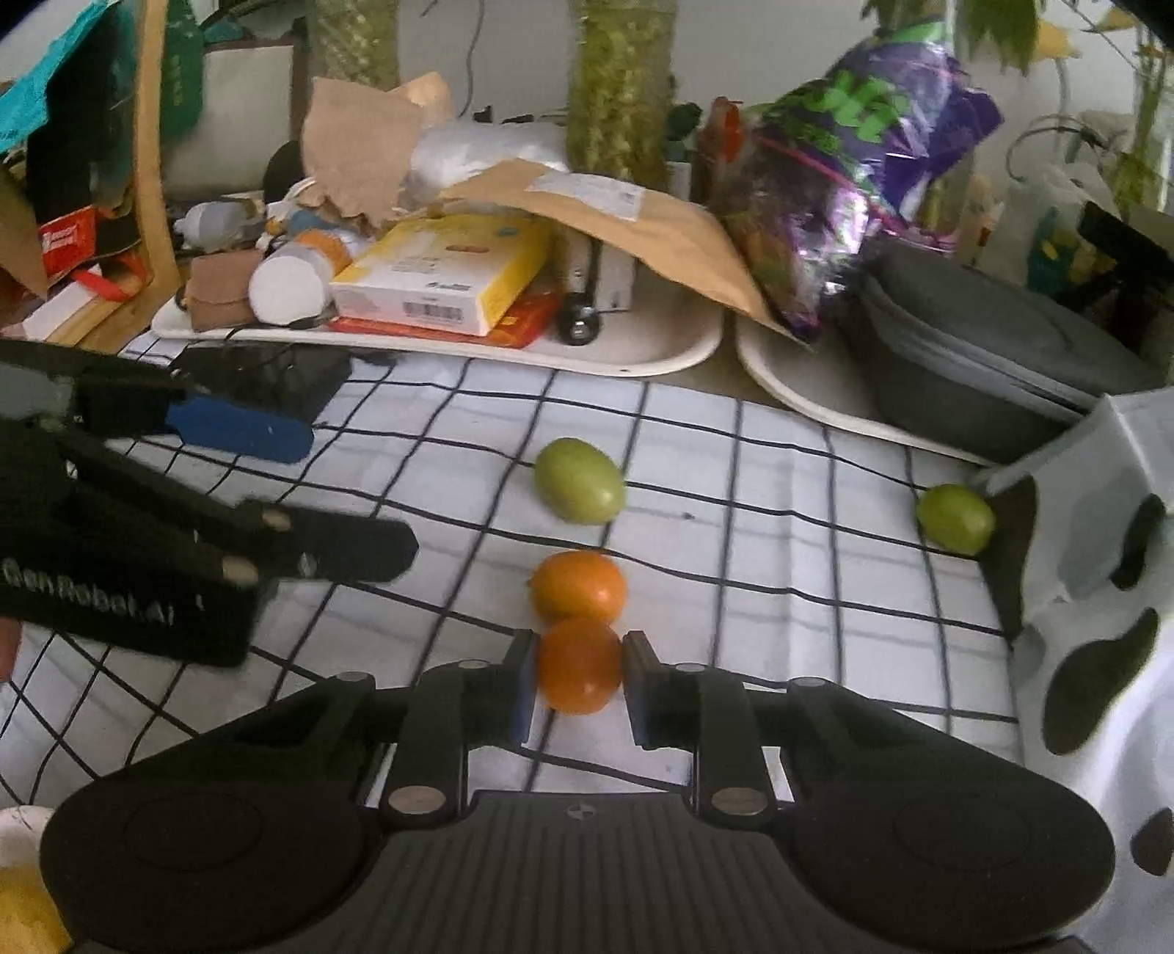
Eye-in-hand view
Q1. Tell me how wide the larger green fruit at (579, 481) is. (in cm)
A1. 3.9

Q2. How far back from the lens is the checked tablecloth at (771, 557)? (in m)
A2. 0.205

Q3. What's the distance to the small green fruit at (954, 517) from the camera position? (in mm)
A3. 199

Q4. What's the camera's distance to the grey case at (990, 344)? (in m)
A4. 0.185

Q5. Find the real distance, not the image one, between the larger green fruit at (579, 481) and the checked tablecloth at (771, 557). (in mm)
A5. 80

